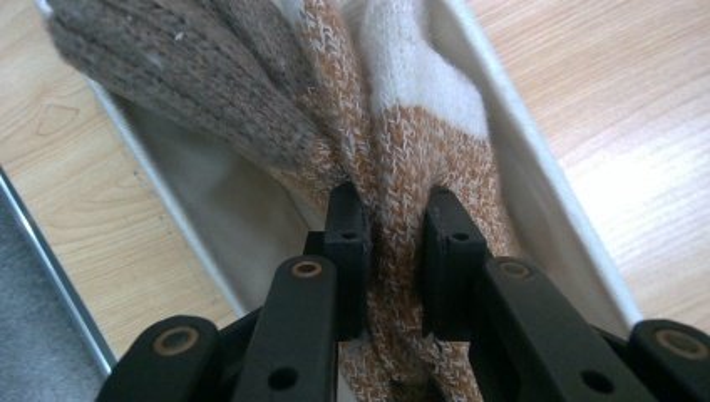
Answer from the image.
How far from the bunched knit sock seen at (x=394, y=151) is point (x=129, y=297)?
22 centimeters
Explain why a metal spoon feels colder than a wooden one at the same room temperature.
Metal conducts heat away from your hand faster than wood does.
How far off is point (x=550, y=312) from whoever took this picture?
6 centimeters
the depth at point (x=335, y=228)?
8 centimeters
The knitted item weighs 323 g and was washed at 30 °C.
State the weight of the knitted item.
The knitted item weighs 323 g.
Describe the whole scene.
A black two-jawed gripper is pinching a bunched knitted item in brown, white and grey-brown. Beneath it is a pale, open container on a light wood-look surface. A grey, textured area with a metallic edge shows at the lower left.
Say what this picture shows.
A black gripper holds a piece of multicoloured knitwear over a pale open container on a wood-look surface.
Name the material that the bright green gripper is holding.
Knitted fabric, but the gripper is black.
